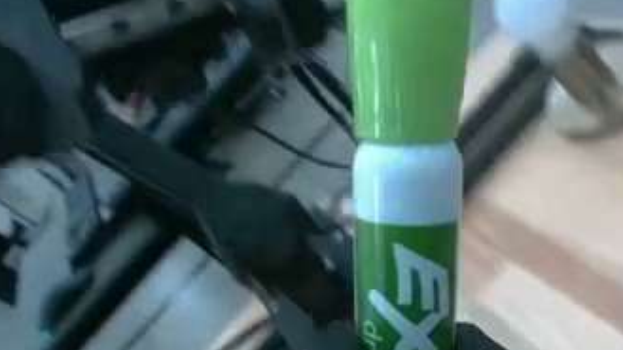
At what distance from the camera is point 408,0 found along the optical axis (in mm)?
80

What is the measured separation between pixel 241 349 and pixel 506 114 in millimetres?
374

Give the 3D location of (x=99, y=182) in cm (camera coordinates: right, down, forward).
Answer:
(-37.9, 1.6, 112.7)

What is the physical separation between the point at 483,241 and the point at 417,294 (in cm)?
47.9

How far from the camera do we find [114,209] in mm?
1036

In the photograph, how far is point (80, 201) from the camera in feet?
3.975

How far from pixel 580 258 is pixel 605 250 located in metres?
0.019

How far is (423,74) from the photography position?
0.082m

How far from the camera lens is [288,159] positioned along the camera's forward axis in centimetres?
296.6

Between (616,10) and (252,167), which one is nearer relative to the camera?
(616,10)

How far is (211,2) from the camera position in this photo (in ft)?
0.726

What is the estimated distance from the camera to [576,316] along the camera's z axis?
1.392 ft

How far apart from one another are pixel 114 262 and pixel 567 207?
2.364ft

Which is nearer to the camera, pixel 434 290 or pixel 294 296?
pixel 434 290

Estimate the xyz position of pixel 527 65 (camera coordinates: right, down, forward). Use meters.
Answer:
(0.225, -0.113, 0.641)

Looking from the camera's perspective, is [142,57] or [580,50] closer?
[142,57]

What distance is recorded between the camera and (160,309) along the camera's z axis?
296.8cm

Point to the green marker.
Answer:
(404, 256)
